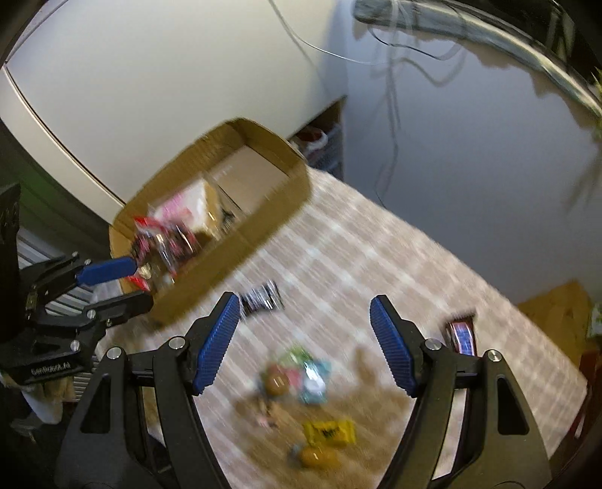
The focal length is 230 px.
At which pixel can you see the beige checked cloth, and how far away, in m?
(376, 263), 0.237 m

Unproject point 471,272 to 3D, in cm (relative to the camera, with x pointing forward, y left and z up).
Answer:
(21.1, -19.3, -3.9)

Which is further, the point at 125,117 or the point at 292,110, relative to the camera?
the point at 292,110

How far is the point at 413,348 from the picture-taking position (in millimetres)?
71

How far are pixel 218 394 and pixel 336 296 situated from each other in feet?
0.556

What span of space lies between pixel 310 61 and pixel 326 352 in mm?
555

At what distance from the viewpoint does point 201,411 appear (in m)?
0.187

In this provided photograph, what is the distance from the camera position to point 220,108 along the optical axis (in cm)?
34.7

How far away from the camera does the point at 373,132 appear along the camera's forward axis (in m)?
0.647

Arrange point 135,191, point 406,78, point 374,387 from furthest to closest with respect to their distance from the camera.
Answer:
point 406,78 > point 135,191 > point 374,387

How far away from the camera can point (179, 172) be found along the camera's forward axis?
0.975ft

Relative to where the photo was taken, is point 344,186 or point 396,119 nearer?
point 344,186

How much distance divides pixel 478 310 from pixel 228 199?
13.33 inches

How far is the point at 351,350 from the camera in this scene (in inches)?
8.01

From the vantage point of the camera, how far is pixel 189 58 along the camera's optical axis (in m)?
0.239

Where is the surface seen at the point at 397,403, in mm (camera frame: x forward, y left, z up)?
(170, -94, -162)

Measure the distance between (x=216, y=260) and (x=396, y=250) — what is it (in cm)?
19.1

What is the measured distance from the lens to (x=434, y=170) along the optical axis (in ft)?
1.903
